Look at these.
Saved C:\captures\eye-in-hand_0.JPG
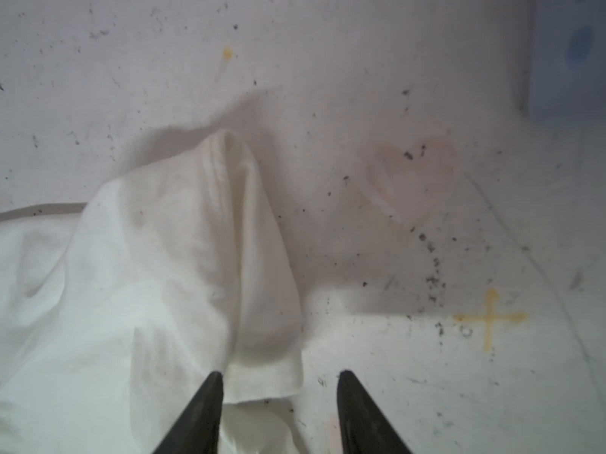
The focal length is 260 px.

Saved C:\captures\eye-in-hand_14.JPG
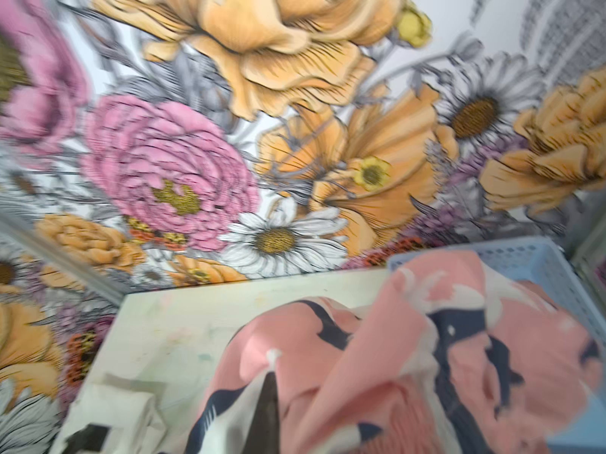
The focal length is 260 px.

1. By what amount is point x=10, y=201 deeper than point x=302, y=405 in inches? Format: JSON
{"value_in": 18.5}
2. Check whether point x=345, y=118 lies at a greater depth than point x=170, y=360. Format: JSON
{"value": false}
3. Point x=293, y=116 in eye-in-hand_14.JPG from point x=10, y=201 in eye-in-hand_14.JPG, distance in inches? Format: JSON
{"value_in": 27.6}
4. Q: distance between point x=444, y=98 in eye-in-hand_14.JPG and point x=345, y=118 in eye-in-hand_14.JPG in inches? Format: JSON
{"value_in": 5.0}
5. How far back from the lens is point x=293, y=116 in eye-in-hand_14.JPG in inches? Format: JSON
{"value_in": 14.9}
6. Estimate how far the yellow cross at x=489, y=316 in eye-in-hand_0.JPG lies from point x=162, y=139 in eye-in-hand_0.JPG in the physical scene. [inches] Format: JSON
{"value_in": 6.5}
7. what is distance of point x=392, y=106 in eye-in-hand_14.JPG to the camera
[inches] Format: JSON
{"value_in": 14.4}
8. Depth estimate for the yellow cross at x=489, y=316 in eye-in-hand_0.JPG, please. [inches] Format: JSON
{"value_in": 4.5}
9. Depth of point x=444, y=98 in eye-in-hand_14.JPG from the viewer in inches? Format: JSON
{"value_in": 14.0}
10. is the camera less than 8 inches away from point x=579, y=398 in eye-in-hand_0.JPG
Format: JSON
{"value": true}
